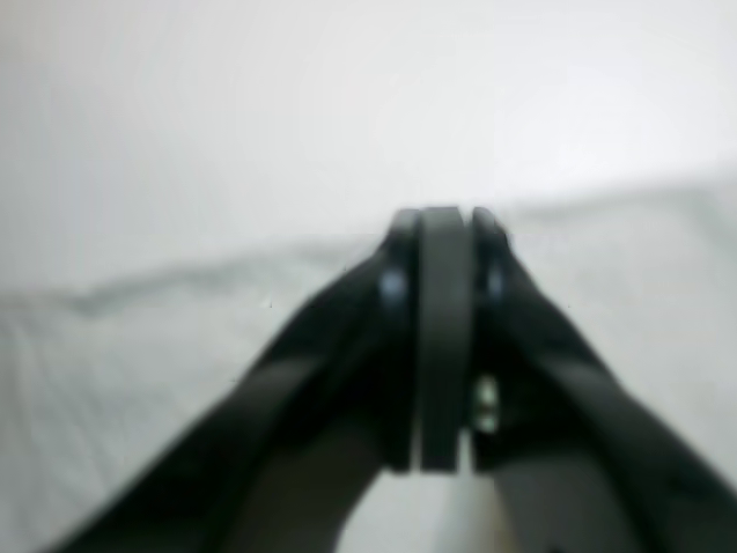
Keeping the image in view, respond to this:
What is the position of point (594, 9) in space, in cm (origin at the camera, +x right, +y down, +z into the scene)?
(7.3, -8.6, 19.8)

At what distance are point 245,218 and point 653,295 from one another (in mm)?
146

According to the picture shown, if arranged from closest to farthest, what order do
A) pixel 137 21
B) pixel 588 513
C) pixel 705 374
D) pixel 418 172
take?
pixel 588 513, pixel 705 374, pixel 418 172, pixel 137 21

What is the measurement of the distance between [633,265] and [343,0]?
15.2cm

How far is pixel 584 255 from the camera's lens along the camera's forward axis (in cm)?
18.1

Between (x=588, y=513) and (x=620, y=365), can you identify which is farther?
(x=620, y=365)

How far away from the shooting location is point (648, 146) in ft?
0.589

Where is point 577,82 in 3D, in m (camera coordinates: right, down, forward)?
(0.067, -0.061, 0.194)

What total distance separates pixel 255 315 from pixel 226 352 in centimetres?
1.7

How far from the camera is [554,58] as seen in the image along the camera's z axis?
0.200m

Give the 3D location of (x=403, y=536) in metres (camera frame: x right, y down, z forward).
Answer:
(0.011, 0.078, 0.186)

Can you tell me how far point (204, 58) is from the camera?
0.890 feet

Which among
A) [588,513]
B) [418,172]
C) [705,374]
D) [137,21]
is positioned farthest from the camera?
[137,21]

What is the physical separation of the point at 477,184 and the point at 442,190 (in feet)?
0.039

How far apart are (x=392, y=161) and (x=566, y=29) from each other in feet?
0.234

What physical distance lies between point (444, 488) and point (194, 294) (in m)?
0.118

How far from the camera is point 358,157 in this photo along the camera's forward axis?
0.225 meters

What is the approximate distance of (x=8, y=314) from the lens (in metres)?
0.285

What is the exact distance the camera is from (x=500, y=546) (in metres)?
0.173

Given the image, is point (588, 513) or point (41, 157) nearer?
point (588, 513)

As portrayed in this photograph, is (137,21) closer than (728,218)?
No

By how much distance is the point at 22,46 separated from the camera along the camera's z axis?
1.078 feet

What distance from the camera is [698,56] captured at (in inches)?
7.05
